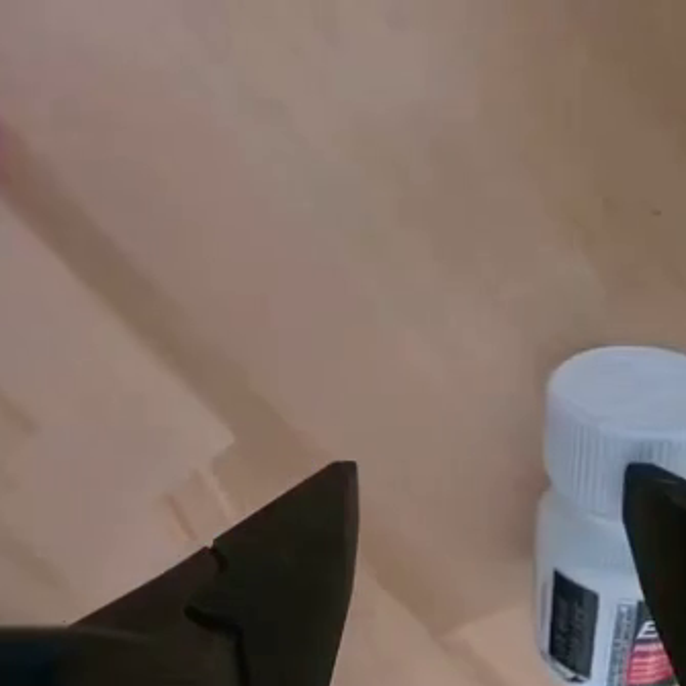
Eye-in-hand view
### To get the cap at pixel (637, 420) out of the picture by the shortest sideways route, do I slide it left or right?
right

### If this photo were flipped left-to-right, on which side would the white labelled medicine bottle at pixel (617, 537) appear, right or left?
left

